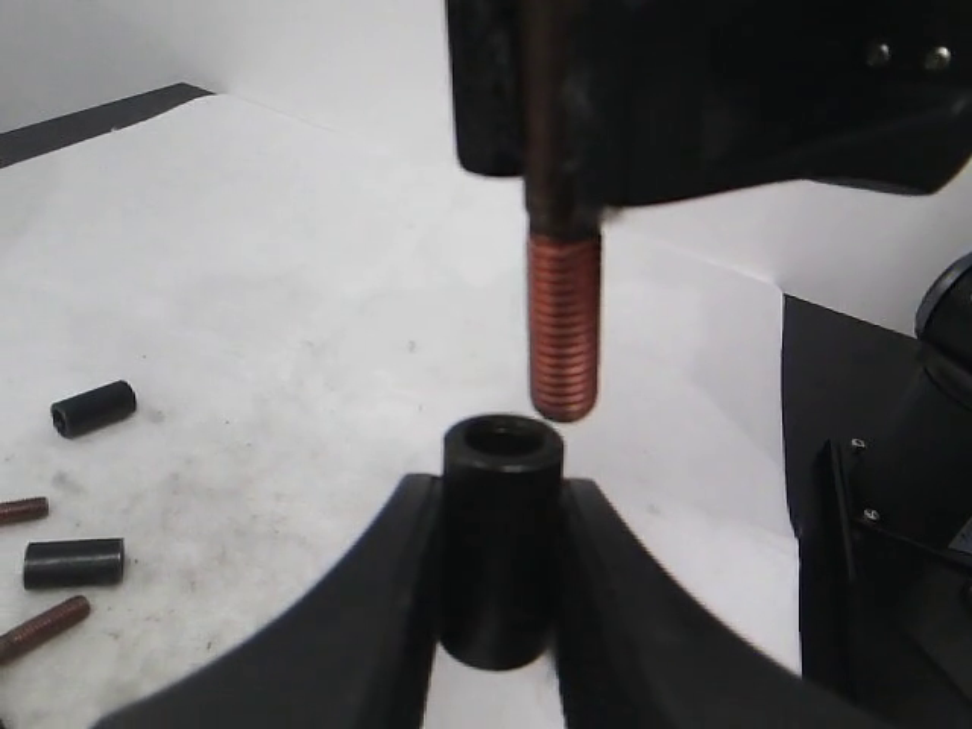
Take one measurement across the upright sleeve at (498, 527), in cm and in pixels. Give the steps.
Physical size ~ 3.7 cm
Edges: (491, 670), (505, 415)
Size in pixels = sqrt((505 - 491)**2 + (670 - 415)**2) = 255 px
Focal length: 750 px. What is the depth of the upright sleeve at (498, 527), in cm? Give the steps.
Depth = focal length * physical size / size in pixels = 750 * 3.7 / 255 = 10.9 cm
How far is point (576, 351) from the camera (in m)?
0.10
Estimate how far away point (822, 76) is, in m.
0.10
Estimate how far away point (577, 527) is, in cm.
9.8
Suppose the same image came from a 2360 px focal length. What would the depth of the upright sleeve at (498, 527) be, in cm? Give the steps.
Depth = focal length * physical size / size in pixels = 2360 * 3.7 / 255 = 34.2 cm
